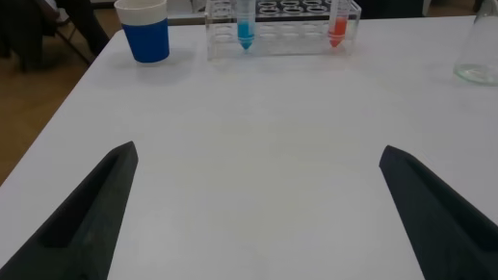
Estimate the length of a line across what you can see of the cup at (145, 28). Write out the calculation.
Physical span ≈ 6.5 cm
Endpoints: (123, 30), (167, 27)
Span in the image = √((167 - 123)² + (30 - 27)²) = 44 px
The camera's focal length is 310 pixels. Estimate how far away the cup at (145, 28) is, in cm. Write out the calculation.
Distance = focal length · physical span / span in the image = 310 · 6.5 / 44 = 45.8 cm
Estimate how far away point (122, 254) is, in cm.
25.6
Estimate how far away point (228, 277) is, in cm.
23.9
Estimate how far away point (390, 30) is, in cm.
58.0
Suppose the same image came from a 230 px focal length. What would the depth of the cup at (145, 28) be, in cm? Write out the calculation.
Distance = focal length · physical span / span in the image = 230 · 6.5 / 44 = 34.0 cm
